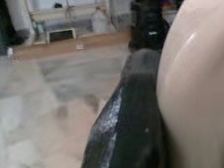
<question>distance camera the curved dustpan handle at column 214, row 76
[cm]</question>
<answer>5.4 cm</answer>
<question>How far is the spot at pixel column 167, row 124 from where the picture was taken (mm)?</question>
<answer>63 mm</answer>
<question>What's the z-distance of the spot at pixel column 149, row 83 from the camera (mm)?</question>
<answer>70 mm</answer>
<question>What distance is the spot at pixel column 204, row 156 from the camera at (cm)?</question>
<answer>6.5 cm</answer>
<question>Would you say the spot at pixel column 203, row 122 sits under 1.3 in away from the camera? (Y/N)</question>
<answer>N</answer>
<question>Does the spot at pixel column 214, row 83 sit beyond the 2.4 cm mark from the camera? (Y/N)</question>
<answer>Y</answer>
